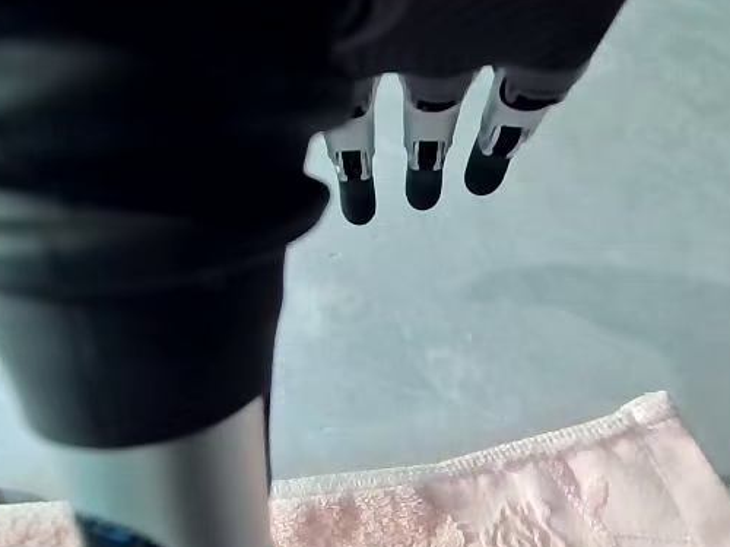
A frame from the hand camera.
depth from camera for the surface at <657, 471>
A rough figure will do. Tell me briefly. Roughly 191 millimetres.
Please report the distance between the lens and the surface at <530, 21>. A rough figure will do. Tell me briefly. 71 millimetres or so.
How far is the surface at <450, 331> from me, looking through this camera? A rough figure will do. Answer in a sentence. The surface at <450, 331> sits about 211 millimetres away.
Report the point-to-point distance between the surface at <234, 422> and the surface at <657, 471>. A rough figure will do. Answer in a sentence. My estimate is 207 millimetres.
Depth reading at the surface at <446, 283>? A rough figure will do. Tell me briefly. Depth: 219 millimetres.
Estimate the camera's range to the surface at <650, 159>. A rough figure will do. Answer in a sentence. It's 243 millimetres away.
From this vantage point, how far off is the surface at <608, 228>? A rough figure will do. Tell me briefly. Roughly 230 millimetres.
